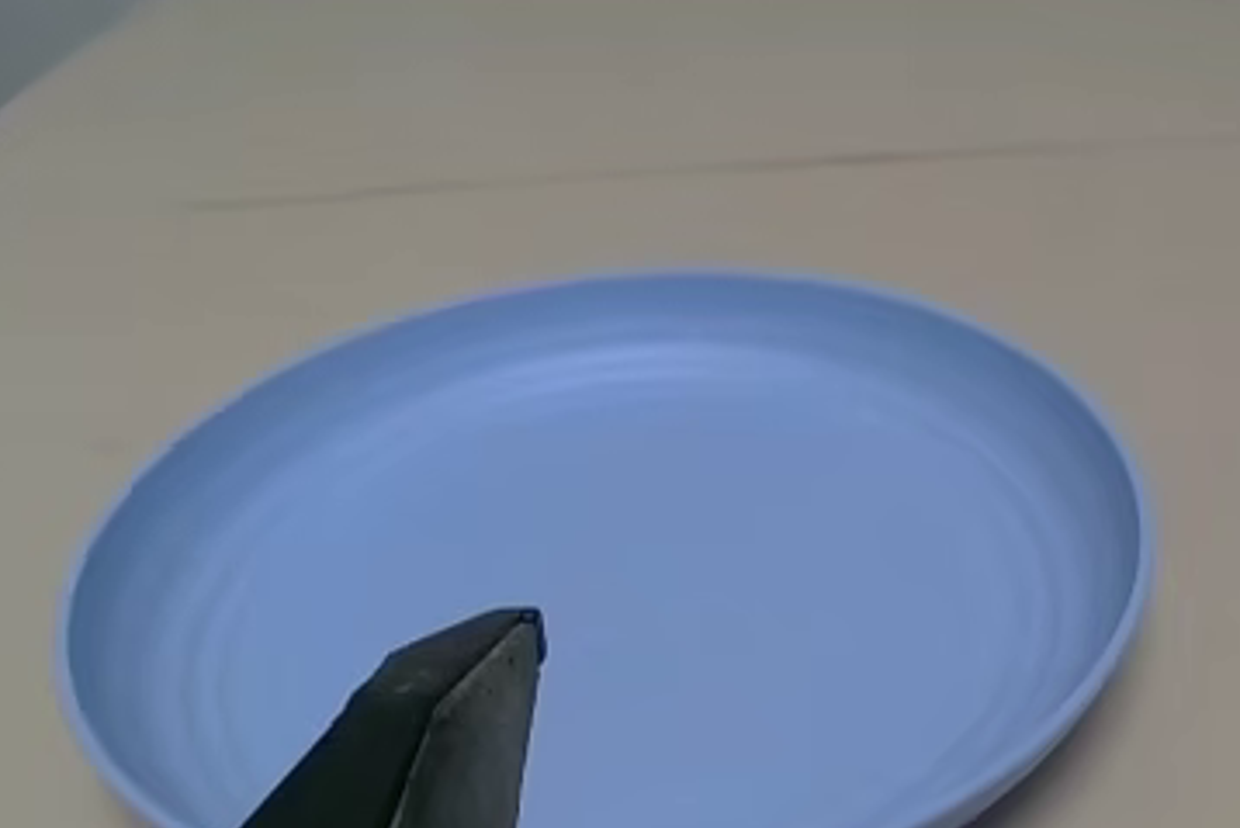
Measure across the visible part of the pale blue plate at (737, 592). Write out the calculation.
True span ≈ 17.8 cm
Edge pixels: (67, 696), (1152, 529)
Apparent span = √((1152 − 67)² + (696 − 529)²) = 1098 px
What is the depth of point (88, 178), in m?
0.484
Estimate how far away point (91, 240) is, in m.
0.435
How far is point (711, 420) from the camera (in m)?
0.304
